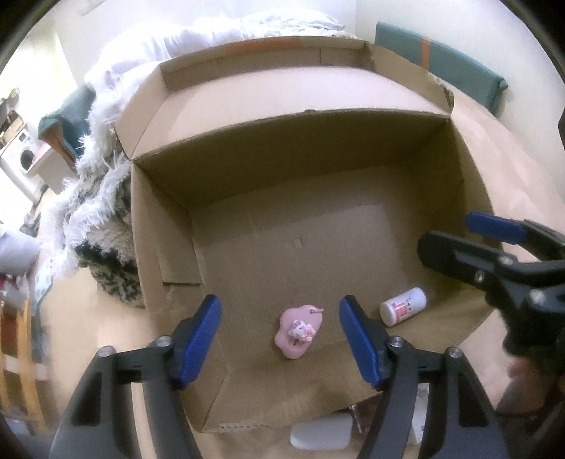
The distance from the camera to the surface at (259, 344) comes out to 190 mm.
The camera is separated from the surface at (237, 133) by 126 mm.
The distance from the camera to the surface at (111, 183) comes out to 167 mm.
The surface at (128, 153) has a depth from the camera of 113 mm.
